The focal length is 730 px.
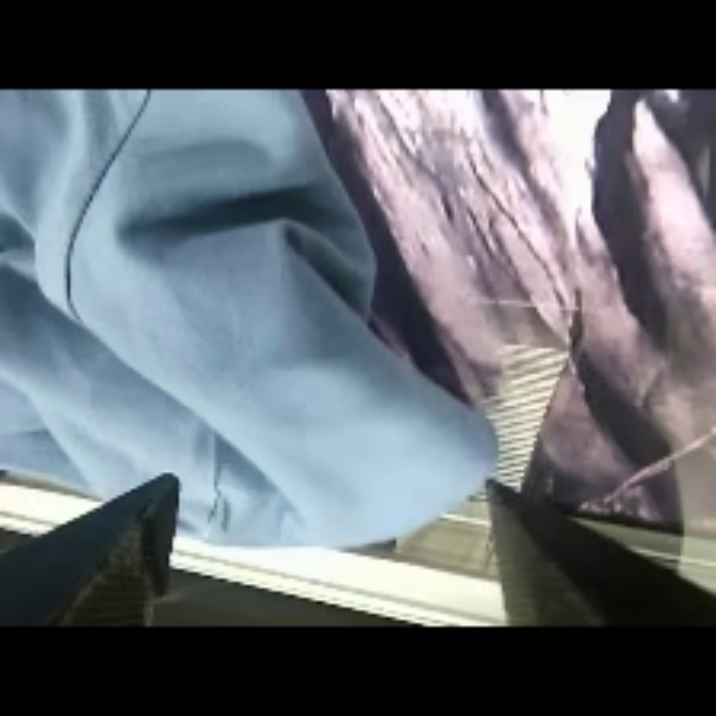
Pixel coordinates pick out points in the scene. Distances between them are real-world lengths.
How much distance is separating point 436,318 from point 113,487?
0.424 feet

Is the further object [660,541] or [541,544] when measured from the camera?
[660,541]

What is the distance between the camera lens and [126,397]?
0.226 metres

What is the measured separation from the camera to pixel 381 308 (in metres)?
0.224

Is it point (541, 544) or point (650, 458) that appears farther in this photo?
point (650, 458)

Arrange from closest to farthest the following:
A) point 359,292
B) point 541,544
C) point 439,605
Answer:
point 541,544, point 359,292, point 439,605

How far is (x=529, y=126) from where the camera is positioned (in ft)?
0.574

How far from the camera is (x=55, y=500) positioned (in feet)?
1.191

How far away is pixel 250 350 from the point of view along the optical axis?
0.566ft

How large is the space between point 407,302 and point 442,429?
0.151 feet

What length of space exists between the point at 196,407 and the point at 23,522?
24.1 centimetres

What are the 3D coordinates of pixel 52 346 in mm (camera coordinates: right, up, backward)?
(-80, 16, -226)

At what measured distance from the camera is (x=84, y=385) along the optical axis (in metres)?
0.227

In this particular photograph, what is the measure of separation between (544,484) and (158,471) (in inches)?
5.26

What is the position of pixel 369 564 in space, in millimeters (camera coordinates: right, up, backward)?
(25, -71, -313)

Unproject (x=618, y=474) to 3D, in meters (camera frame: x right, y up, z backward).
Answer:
(0.101, -0.025, -0.242)

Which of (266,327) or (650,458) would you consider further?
(650,458)

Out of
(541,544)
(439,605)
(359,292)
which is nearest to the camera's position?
(541,544)

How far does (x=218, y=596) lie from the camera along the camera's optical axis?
1.153 feet

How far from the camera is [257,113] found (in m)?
0.165

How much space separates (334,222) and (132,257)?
4.9 centimetres

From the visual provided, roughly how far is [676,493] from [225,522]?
5.93 inches

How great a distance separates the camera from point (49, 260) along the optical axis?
0.183m
